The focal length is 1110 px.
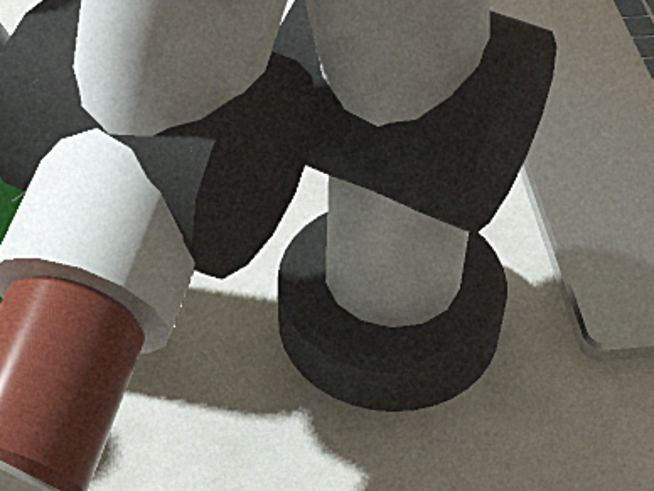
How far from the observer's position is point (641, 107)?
592 millimetres

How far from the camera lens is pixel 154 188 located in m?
0.333

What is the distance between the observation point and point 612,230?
530 mm

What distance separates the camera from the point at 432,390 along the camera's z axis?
461 millimetres

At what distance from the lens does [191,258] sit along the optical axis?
34.5 centimetres

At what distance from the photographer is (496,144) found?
37.6 centimetres

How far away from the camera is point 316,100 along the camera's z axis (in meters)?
0.381

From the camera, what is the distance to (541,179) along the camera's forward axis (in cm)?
55.3

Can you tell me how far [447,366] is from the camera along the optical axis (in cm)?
45.2
